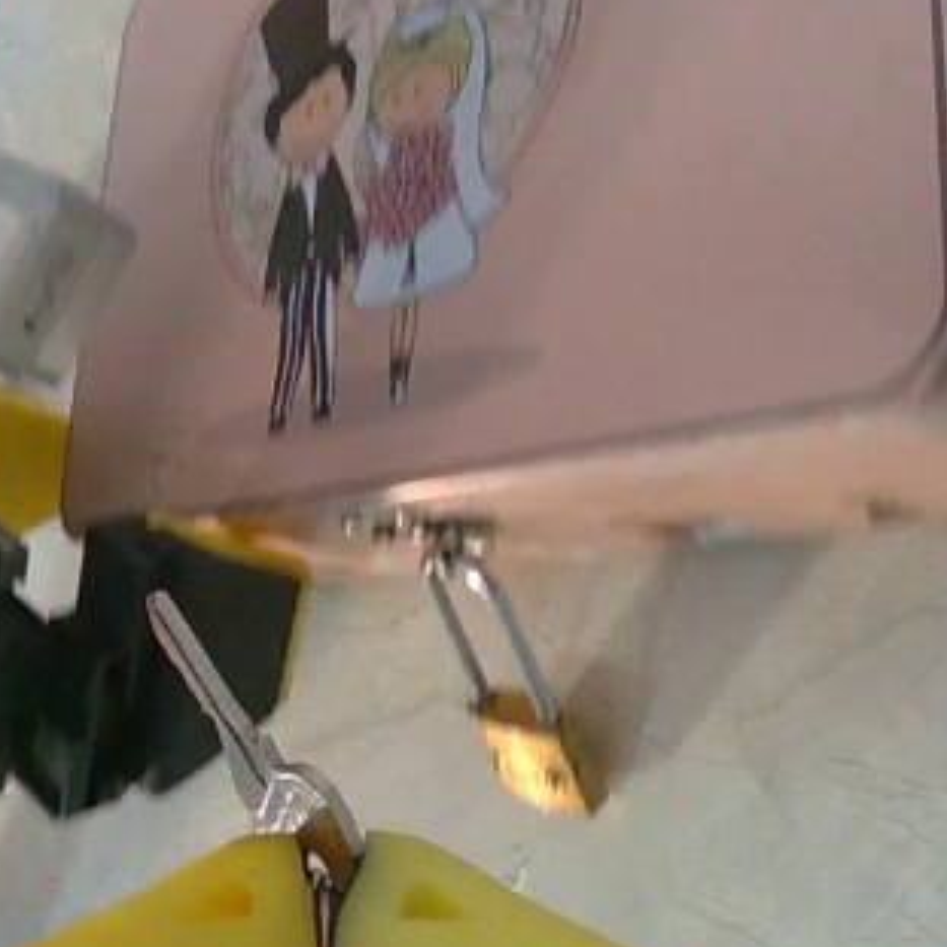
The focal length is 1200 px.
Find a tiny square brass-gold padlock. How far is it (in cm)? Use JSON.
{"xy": [543, 765], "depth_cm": 28.6}
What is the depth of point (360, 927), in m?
0.076
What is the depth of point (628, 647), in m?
0.289
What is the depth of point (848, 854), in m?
0.239
